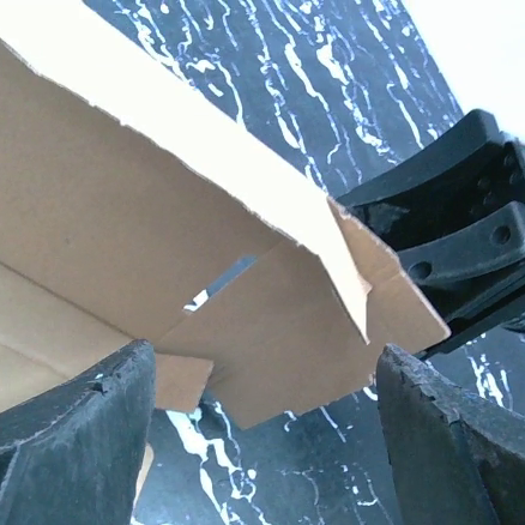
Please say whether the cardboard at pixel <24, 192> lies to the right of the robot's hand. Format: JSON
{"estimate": false}
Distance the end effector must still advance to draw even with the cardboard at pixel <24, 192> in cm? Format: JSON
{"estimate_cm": 6.4}
